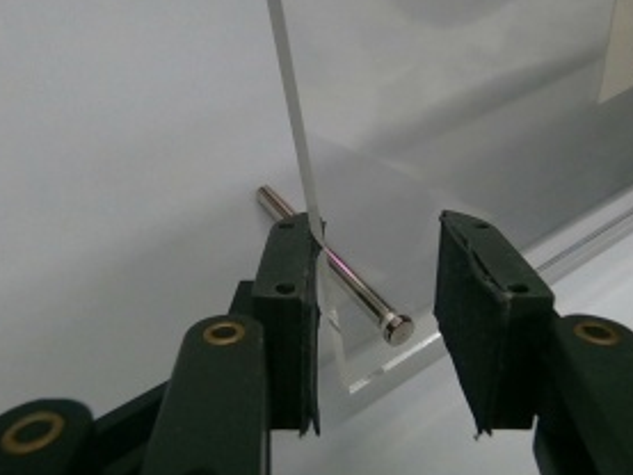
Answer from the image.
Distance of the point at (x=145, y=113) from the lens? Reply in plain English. In this image, the depth of the point at (x=145, y=113) is roughly 6.8 inches.
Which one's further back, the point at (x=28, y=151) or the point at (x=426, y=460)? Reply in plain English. Between the point at (x=28, y=151) and the point at (x=426, y=460), the more distant from the lens is the point at (x=28, y=151).
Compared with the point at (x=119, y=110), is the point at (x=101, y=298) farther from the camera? no
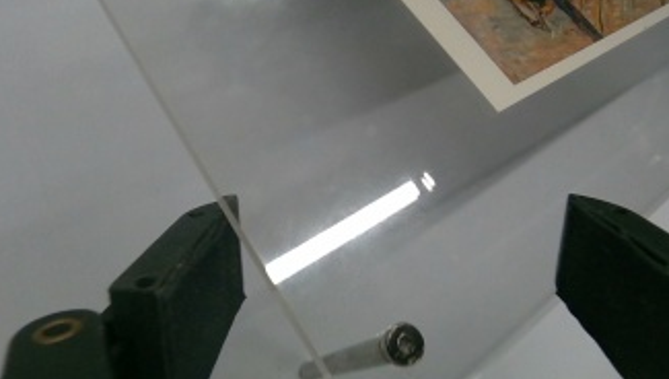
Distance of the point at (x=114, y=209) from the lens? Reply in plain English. In this image, the depth of the point at (x=114, y=209) is roughly 5.8 inches.
